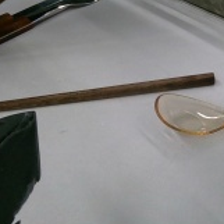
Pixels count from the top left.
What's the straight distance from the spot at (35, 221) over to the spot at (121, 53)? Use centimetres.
13.0 centimetres.
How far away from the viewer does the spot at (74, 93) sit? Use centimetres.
20.7 centimetres.
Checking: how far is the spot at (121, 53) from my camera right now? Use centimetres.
22.8 centimetres.
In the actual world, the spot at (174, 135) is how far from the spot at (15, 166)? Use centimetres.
11.1 centimetres.
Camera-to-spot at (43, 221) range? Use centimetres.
15.3 centimetres.
